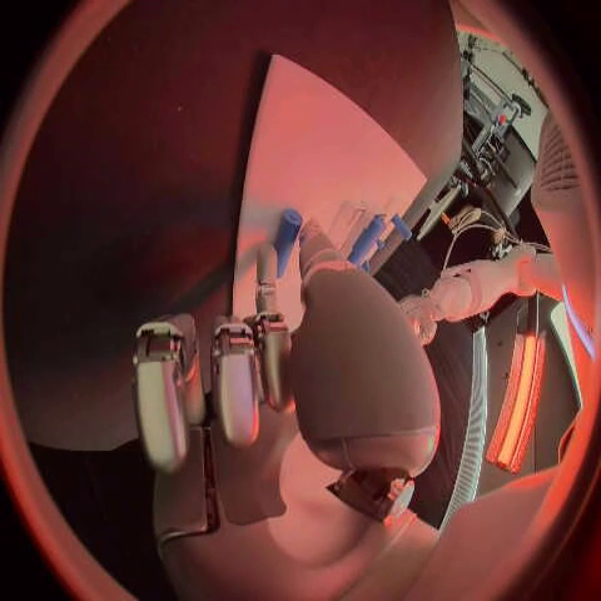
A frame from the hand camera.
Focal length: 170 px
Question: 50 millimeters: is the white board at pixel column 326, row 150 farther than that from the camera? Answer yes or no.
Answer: yes

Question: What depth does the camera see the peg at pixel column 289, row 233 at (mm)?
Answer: approximately 116 millimeters

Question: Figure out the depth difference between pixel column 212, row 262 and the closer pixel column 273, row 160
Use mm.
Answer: approximately 28 millimeters

